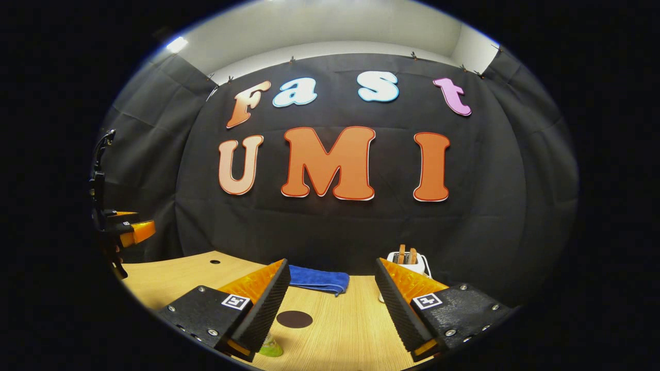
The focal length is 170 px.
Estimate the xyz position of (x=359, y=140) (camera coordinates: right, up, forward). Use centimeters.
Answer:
(10.4, 20.3, 58.1)

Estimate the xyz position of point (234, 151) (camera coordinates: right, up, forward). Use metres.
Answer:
(-0.463, 0.205, 0.678)

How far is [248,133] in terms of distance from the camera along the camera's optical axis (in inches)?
26.43

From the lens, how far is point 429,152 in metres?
0.529

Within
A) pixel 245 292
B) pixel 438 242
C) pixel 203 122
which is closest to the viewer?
pixel 245 292

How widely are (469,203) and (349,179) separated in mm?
509

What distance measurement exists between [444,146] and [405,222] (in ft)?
1.224

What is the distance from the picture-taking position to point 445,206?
0.513 meters

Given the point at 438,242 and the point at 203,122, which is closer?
the point at 438,242

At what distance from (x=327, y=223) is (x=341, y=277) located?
240 mm

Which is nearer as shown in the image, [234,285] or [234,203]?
[234,285]

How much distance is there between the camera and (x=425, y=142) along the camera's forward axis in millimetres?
533

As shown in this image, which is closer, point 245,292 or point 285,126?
point 245,292

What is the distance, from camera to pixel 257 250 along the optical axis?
64.1 centimetres

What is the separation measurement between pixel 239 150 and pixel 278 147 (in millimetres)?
216

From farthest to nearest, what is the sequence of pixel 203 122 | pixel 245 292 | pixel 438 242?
pixel 203 122, pixel 438 242, pixel 245 292

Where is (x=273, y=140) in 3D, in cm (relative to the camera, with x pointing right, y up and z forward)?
(-24.3, 23.2, 64.1)

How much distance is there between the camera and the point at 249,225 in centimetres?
64.5

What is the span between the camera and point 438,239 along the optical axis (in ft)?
1.686

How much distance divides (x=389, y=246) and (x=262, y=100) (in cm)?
94.6

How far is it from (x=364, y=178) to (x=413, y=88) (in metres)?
0.543

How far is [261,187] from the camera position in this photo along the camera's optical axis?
25.19 inches

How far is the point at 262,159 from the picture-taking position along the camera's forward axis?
64.3 cm
